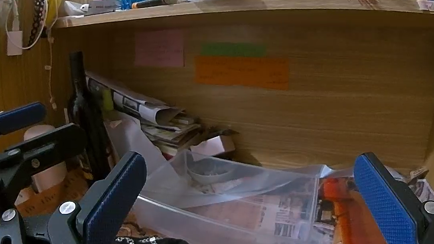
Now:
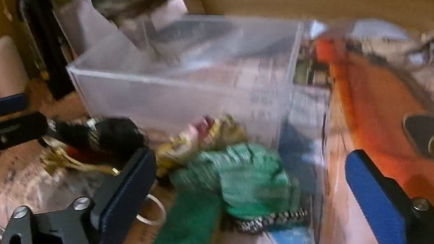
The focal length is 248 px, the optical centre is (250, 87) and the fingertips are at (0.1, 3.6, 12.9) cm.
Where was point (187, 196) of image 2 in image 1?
out of view
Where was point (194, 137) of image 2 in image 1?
out of view
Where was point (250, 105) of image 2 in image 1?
[274, 236]
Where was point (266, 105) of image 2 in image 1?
[286, 237]
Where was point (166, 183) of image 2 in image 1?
out of view
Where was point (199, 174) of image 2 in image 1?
out of view
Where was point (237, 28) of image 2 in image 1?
[263, 172]
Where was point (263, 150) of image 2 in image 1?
out of view
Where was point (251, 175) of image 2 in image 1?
out of view
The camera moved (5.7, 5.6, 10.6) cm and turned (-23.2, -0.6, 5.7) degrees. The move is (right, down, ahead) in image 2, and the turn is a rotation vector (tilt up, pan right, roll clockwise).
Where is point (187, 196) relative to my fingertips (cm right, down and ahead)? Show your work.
In image 1: out of view, so can't triangulate
Estimated depth: about 15.6 cm
Right of the camera: about -4.3 cm
Down from the camera: about 7.6 cm
Offset = (right, down, depth) - fingertips = (-4.3, 7.6, 15.6) - (0.1, 3.6, 12.9) = (-4.4, 4.0, 2.7) cm
Between the fingers? no
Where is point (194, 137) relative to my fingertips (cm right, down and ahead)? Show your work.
In image 1: out of view, so can't triangulate
Estimated depth: about 15.6 cm
Right of the camera: about -3.6 cm
Down from the camera: about 3.3 cm
Offset = (right, down, depth) - fingertips = (-3.6, 3.3, 15.6) - (0.1, 3.6, 12.9) = (-3.7, -0.3, 2.7) cm
Between the fingers? no
